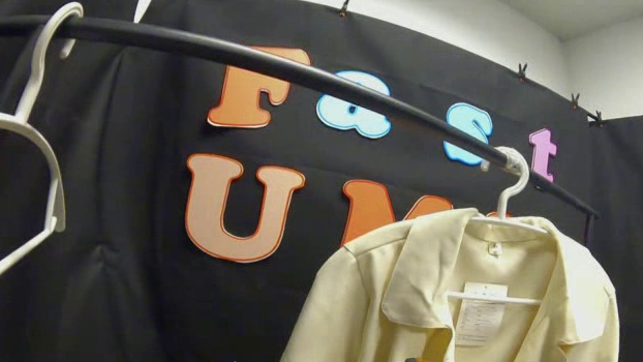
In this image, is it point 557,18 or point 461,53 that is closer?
point 461,53

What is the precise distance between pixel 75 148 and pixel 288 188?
0.605 metres

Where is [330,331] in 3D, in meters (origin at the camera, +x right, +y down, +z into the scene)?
(0.010, 0.192, 0.337)

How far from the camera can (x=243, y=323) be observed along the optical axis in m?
0.852

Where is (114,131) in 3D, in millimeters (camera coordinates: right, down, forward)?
(-605, -182, 827)

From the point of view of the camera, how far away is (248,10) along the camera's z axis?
39.99 inches

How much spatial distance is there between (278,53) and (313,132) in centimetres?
34.0

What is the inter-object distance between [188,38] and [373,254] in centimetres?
30.0

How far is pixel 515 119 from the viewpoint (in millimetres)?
1023

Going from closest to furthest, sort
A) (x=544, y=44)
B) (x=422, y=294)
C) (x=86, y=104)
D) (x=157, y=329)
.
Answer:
(x=422, y=294) → (x=86, y=104) → (x=157, y=329) → (x=544, y=44)

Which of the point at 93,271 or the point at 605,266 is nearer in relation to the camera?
the point at 93,271

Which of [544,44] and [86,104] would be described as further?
[544,44]

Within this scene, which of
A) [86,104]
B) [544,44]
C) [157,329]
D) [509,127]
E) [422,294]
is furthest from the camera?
[544,44]

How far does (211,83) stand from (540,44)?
166.7 centimetres

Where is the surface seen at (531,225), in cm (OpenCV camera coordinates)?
(23.1, 4.9, 30.7)

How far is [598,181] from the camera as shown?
101.2 cm

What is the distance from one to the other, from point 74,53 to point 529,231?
102.3 centimetres

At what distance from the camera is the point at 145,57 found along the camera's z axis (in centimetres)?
89.1

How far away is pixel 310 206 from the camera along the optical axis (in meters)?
0.896

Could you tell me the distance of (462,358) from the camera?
294 mm

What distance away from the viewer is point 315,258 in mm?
880

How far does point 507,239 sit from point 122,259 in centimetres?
95.2

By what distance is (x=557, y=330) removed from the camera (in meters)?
0.254
